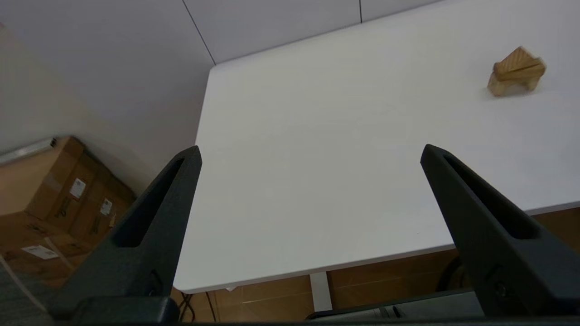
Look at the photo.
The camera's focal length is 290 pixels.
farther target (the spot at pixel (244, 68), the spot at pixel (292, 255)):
spot at pixel (244, 68)
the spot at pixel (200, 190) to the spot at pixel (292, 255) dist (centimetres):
21.4
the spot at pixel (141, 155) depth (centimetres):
105.4
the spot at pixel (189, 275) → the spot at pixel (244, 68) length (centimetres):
52.2
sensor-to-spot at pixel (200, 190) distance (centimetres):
51.5
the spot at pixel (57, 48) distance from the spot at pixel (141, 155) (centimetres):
41.4
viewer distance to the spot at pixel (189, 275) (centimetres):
41.7
